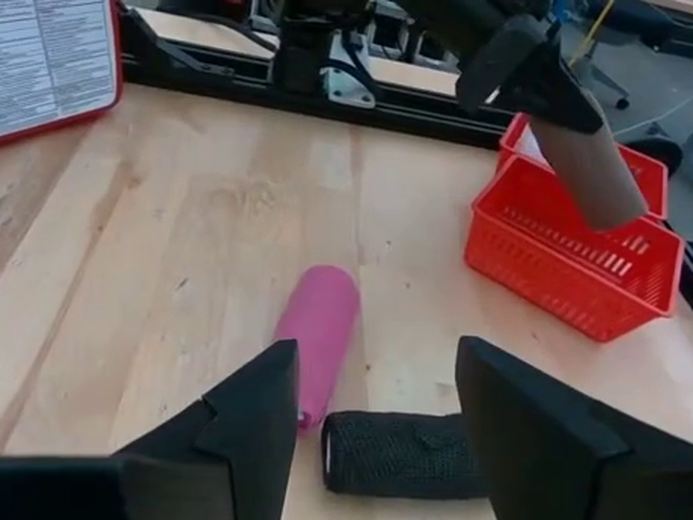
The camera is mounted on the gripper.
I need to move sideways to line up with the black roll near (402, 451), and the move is 2.5 centimeters to the right.
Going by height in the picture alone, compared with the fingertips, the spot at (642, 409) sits lower.
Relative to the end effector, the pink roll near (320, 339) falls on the left.
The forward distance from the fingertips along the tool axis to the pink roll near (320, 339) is 15.5 centimeters.
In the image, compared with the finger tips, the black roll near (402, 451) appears lower.
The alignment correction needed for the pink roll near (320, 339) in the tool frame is 1.7 centimeters to the left and 7.7 centimeters down.
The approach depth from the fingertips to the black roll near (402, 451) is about 10.1 centimeters.
